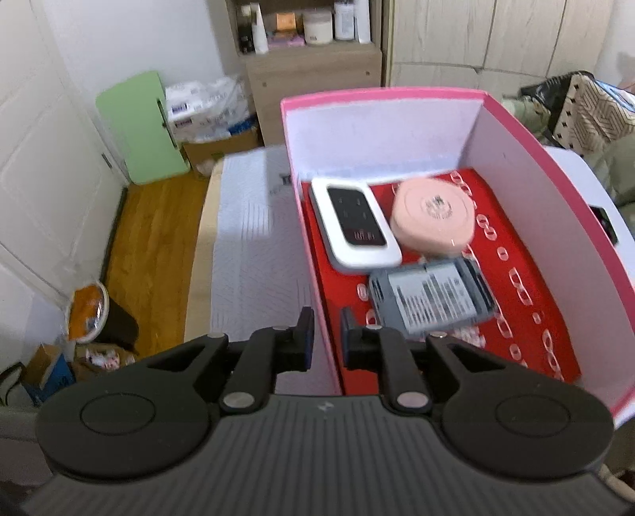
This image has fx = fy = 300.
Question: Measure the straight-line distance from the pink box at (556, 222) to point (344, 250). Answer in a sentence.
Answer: I get 18.4cm.

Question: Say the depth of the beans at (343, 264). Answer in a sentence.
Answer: I can't tell, because I don't see any beans.

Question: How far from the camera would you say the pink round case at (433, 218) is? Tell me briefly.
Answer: Approximately 24.3cm.

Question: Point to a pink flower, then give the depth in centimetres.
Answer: There isn't a pink flower in this view.

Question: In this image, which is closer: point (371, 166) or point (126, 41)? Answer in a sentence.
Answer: Point (371, 166) is closer to the camera.

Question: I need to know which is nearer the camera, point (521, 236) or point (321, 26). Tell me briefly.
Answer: Going with point (521, 236).

